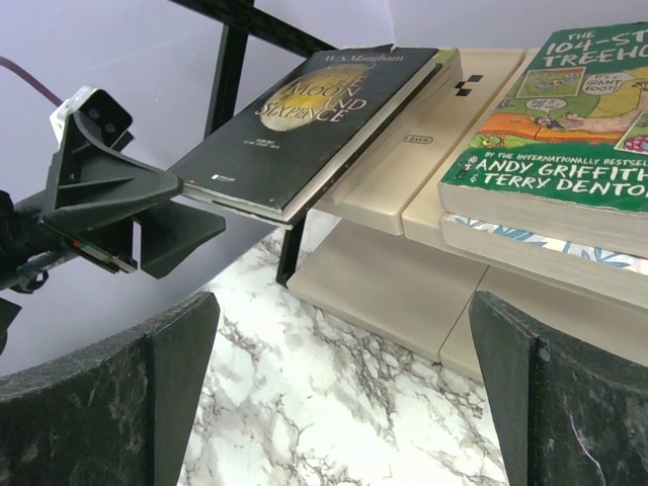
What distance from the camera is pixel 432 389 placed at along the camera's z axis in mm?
455

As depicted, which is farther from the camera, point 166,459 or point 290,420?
point 290,420

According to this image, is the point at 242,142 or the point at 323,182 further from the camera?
the point at 242,142

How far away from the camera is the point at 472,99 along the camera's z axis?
38.2 centimetres

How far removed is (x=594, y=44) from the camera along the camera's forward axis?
0.296 meters

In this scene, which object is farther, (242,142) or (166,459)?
(242,142)

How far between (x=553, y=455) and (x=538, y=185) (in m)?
0.169

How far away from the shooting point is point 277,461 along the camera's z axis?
18.17 inches

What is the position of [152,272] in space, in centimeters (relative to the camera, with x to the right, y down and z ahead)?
(-13.4, 2.4, 35.7)

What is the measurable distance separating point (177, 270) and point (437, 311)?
0.420 meters

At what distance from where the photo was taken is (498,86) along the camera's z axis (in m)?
0.384

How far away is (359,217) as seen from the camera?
0.341m

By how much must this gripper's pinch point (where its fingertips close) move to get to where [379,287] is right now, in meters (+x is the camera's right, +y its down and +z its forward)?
(0.063, 0.035, 0.389)

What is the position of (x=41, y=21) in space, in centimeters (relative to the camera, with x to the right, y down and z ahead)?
(-29.6, -23.3, 48.5)

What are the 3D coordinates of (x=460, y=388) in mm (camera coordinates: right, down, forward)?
(142, 151, 445)

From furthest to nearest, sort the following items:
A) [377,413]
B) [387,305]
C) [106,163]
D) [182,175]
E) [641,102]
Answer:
[387,305] → [377,413] → [182,175] → [106,163] → [641,102]

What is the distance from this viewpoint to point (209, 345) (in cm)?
14.4

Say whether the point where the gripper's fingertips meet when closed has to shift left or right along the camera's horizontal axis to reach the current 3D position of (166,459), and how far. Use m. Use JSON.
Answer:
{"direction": "left", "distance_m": 0.045}

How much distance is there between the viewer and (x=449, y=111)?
0.382 metres

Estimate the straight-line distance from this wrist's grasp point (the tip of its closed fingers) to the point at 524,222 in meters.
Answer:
0.135

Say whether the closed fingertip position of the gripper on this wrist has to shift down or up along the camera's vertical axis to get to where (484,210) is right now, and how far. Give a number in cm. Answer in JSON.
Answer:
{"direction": "up", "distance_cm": 3.8}

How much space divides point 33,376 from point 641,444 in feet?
0.329

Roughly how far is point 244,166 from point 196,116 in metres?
0.320

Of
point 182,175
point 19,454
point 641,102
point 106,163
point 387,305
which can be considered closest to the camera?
point 19,454

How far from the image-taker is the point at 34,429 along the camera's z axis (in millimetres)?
67

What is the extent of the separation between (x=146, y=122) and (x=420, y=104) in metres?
0.379

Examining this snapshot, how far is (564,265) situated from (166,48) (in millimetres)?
532
